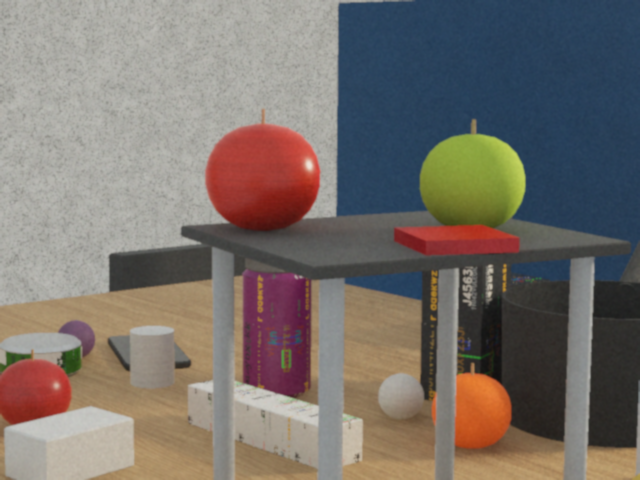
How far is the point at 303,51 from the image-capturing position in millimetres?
4947

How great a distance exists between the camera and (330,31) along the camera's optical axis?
4992mm

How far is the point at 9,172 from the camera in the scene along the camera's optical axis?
4465 mm

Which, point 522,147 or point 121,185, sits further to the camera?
point 121,185

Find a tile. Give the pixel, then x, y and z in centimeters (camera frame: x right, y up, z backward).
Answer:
[456, 240], at (8.1, 0.0, -80.1)

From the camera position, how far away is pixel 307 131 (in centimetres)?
499.8

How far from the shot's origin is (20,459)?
1.066m

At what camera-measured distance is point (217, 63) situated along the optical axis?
478.4 centimetres

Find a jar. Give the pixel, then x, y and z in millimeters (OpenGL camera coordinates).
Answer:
[276, 330], at (-42, -88, -1310)

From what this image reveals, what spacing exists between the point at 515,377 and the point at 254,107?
3.723 m

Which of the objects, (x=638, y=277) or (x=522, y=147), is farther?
(x=522, y=147)

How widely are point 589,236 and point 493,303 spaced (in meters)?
0.431

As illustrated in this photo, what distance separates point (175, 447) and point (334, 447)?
0.404m

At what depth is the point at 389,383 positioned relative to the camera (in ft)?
4.089

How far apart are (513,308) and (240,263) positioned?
4.946 ft

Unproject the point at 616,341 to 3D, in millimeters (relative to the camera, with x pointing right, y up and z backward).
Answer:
(256, -88, -1160)

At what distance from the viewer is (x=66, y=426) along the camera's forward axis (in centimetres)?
107.9

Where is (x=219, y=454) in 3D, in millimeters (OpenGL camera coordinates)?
(-70, -149, -931)

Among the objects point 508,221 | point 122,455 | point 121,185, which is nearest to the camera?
point 508,221
